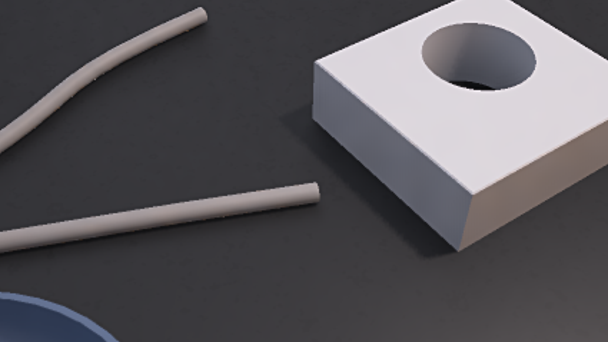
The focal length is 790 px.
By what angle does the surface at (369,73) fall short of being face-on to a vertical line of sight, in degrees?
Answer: 0
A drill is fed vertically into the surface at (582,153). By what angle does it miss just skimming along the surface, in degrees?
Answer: 0
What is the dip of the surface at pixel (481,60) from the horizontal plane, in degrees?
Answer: 90
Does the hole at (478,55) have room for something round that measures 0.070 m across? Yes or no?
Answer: No.
